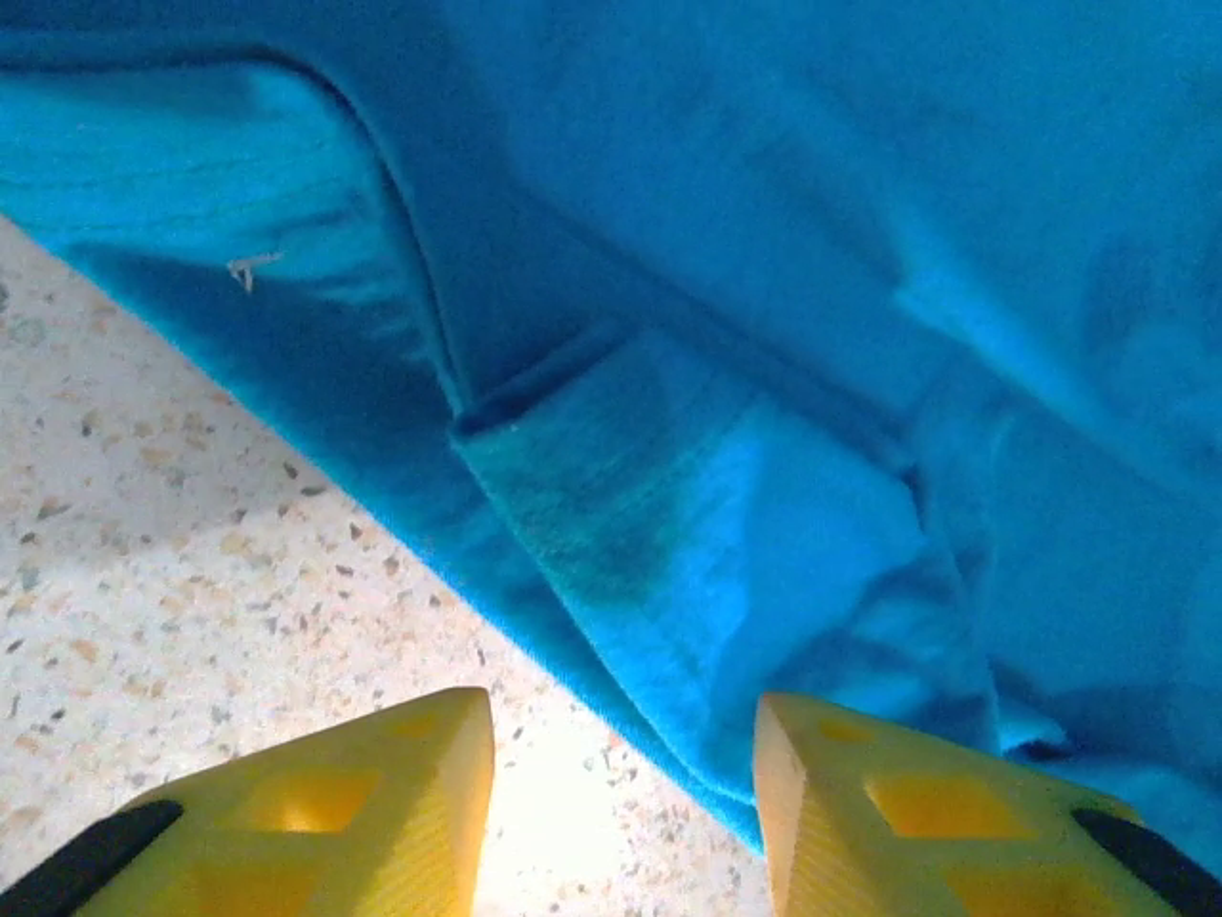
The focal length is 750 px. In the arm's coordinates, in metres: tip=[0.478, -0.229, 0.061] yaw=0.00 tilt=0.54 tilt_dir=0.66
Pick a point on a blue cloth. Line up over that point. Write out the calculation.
Blue cloth: at (766, 342)
Going straight down, the gripper lands at: (523, 622)
Error right in the picture ≈ 0.046 m
Error up in the picture ≈ 0.048 m
Picture right, in the arm's axes = (cos(yaw), sin(yaw)) = (cos(0.00), sin(0.00)) = (1.000, 0.000)
Picture up, in the arm's axes = (-sin(yaw), cos(yaw)) = (0.000, 1.000)
Move = error right × picture right + error up × picture up = 0.046 × (1.000, 0.000) + 0.048 × (0.000, 1.000) = (0.046, 0.048) m
New position = tip + move = (0.478, -0.229) + (0.046, 0.048) = (0.524, -0.181) m
Length of the move = √(0.046² + 0.048²) = 0.066 m
Lined up before moving (within 0.02 m)? 0.066 ≥ 0.02, so no
